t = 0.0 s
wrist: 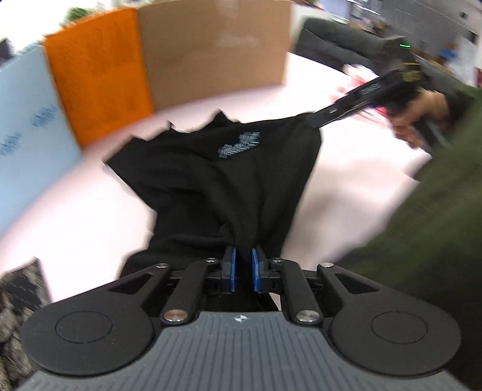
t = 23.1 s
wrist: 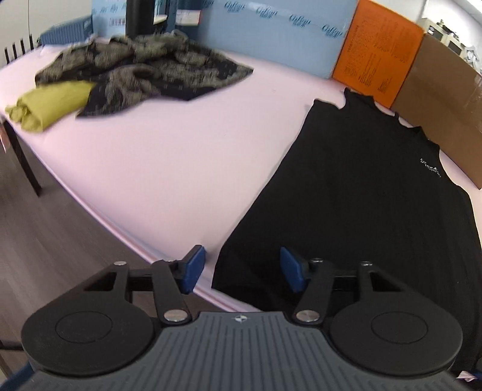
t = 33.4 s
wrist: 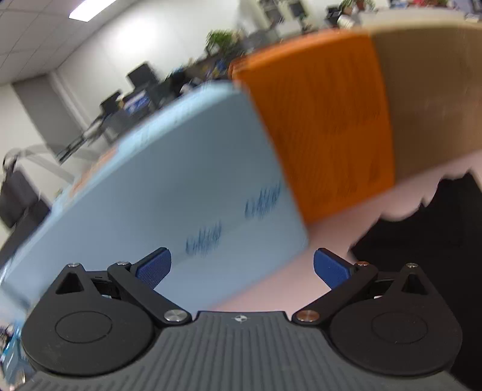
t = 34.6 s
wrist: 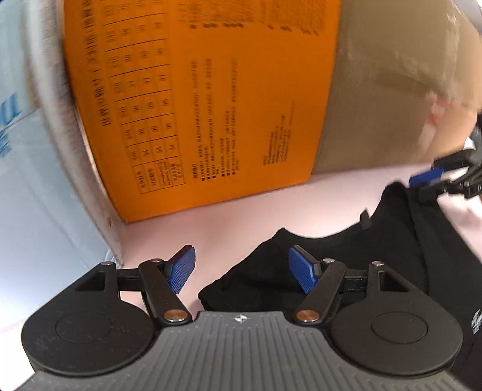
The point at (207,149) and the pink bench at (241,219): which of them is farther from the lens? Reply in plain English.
I'd go with the pink bench at (241,219).
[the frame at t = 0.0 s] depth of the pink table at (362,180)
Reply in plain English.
That's 36.0cm.
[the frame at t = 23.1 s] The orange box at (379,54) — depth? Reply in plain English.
Somewhere near 43.0cm.
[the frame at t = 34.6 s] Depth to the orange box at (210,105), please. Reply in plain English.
It's roughly 14.7cm from the lens.
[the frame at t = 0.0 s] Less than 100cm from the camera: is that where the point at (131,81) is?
yes
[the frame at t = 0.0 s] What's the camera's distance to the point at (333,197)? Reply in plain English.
33.2cm from the camera.
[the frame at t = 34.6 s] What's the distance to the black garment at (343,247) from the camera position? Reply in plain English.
17.4cm, roughly.
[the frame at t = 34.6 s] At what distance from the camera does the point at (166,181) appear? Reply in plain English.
Depth: 17.7cm.
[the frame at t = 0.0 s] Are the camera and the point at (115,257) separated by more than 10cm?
yes
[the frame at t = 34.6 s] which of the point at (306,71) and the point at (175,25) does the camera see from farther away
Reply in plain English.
The point at (306,71) sits farther back.
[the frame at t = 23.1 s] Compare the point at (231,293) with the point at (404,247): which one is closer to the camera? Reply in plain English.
The closer one is the point at (231,293).
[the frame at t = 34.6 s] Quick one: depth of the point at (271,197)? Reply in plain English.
Looks like 21.9cm.
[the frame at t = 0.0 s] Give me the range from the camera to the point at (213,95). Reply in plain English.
Its depth is about 55.8cm.
